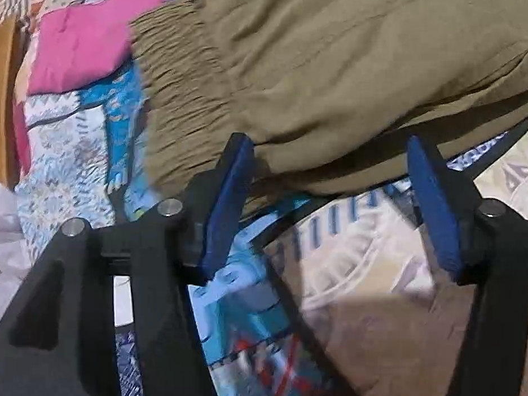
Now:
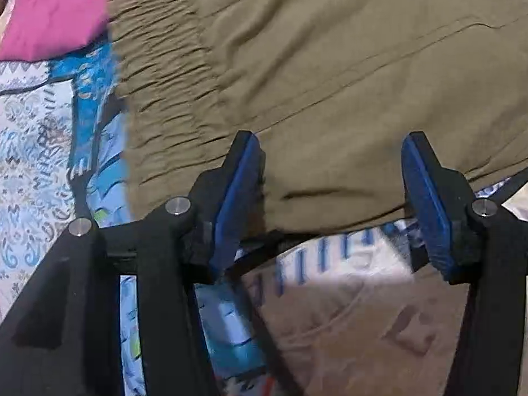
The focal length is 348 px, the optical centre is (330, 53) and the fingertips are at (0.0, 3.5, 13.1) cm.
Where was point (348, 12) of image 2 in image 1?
[342, 11]
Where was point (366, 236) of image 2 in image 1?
[371, 199]
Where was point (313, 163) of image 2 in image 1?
[317, 138]
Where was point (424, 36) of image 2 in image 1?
[408, 21]
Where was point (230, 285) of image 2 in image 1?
[255, 257]
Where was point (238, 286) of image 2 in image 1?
[262, 257]
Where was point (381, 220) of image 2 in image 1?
[383, 182]
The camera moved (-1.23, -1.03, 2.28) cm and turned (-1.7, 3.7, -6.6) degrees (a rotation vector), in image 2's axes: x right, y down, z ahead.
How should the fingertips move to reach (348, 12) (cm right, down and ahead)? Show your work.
Same point in image 1: (342, 11)
Lens distortion: small
Without the rotation = (342, 11) rotated by (1.7, -3.7, 6.6) degrees = (325, 1)
Disparity in x = 325 - 348 = -23 px
Pixels from centre = 325 - 330 = -5 px
Depth = (focal length · move right - pixels from centre · move ahead) / disparity = (348 · (-1.23) - (-5) · 2.28) / (-23) = (-428.04 - (-11.4)) / (-23) = -416.64 / (-23) = 18.1 cm
Right of the camera = (x - centre x) · depth / focal length = (348 - 330) · 18.1 / 348 = 0.9 cm
Down from the camera = (y - centre y) · depth / focal length = (12 - 53) · 18.1 / 348 = -2.1 cm
Offset = (right, down, depth) - fingertips = (0.9, -2.1, 18.1) - (0.0, 3.5, 13.1) = (0.9, -5.6, 5.0) cm
Between the fingers? no
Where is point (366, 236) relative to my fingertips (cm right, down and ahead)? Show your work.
Same point in image 1: (371, 199)
Lens distortion: too large to triangulate
Depth ≈ 12.0 cm
Right of the camera ≈ 1.4 cm
Down from the camera ≈ 7.1 cm
Offset = (right, down, depth) - fingertips = (1.4, 7.1, 12.0) - (0.0, 3.5, 13.1) = (1.4, 3.6, -1.1) cm
Between the fingers? no
